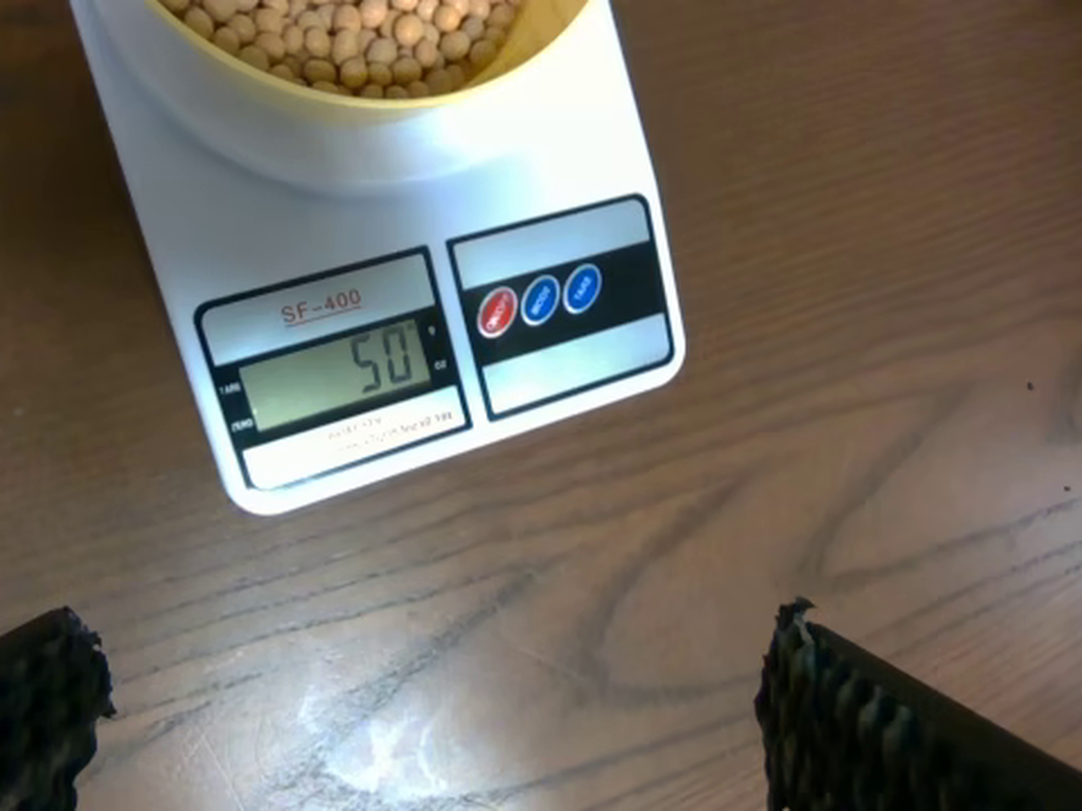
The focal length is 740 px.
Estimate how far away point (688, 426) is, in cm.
25.9
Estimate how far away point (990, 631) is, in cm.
29.7
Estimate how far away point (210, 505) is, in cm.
21.7
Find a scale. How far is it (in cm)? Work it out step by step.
Position in the image: (420, 296)
Opposite edges: (153, 263), (636, 115)
Apparent size = sqrt((636 - 153)^2 + (263 - 115)^2) = 505 px
Physical size ≈ 15.0 cm
Depth = focal length * physical size / apparent size = 740 * 15.0 / 505 = 22.0 cm
